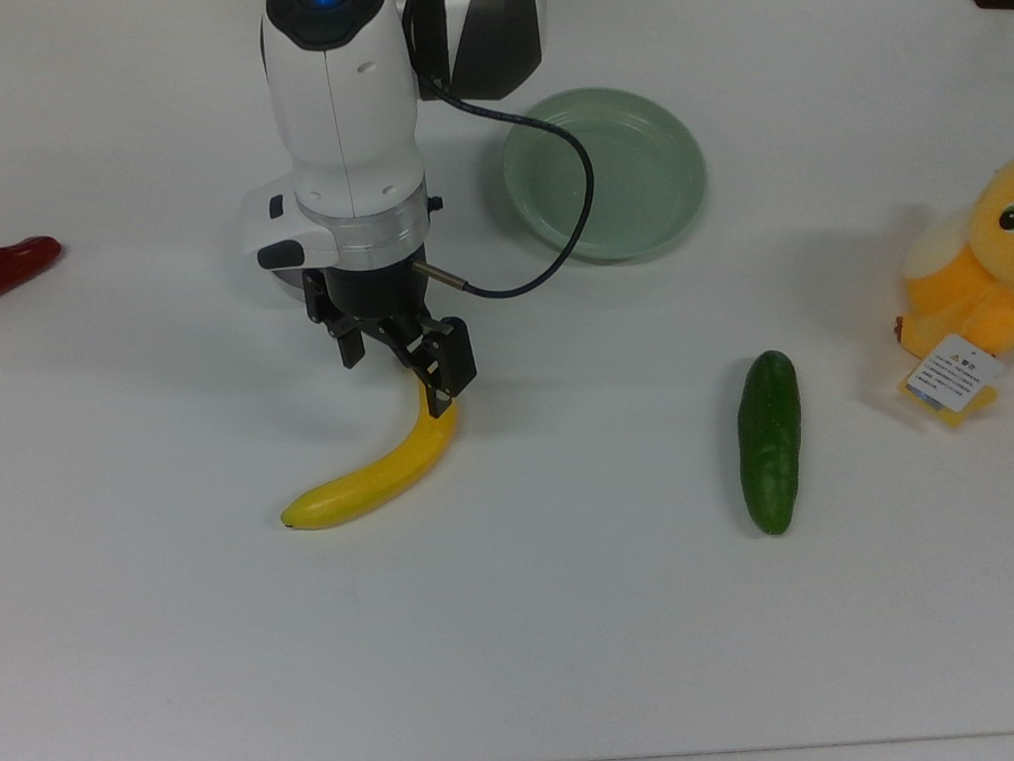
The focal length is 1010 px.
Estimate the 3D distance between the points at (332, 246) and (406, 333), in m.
0.109
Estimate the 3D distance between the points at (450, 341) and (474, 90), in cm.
17.3
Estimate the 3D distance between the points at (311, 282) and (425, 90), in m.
0.181
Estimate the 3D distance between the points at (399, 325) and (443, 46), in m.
0.200
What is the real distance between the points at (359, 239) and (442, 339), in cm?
10.7
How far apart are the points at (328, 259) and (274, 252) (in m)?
0.036
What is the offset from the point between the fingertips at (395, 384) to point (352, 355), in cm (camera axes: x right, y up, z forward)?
-3.6, 2.4, 1.4
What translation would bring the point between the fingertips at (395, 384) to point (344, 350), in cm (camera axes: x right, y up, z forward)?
-4.1, 2.8, 0.0
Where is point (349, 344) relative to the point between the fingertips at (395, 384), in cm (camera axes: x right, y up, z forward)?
-3.8, 3.2, 0.3
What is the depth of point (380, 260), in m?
0.659
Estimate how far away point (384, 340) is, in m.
0.743
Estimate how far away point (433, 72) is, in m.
0.648
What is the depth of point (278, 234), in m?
0.653
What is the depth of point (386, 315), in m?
0.707
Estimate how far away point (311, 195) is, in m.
0.631
